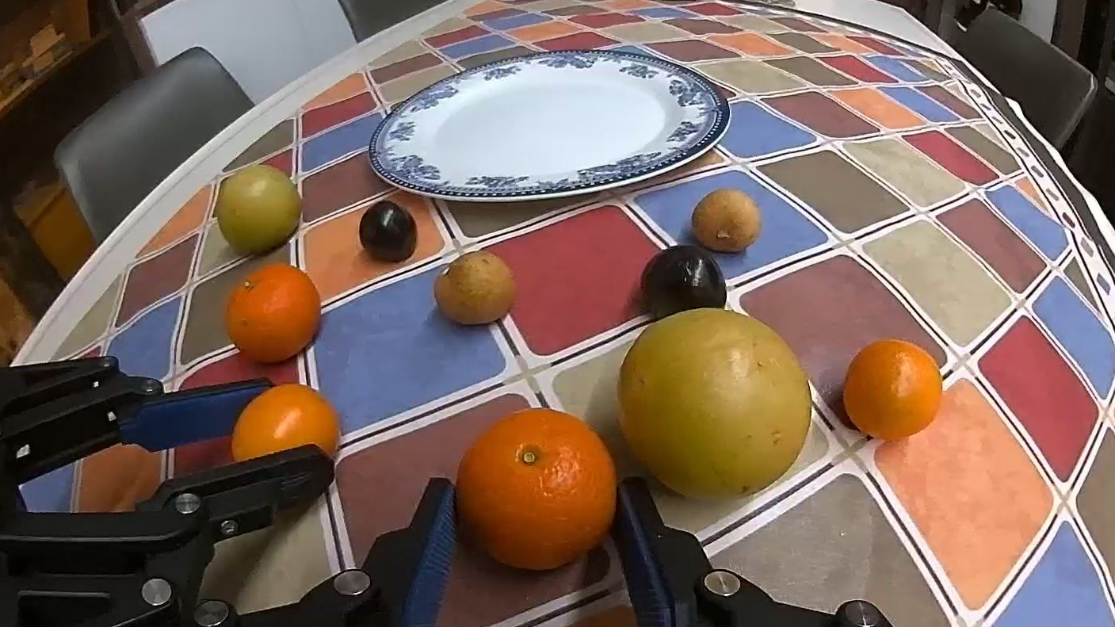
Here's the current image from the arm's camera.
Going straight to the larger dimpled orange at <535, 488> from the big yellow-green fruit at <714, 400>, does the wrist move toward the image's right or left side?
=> left
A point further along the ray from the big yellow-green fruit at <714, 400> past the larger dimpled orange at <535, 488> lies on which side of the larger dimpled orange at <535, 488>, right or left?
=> left
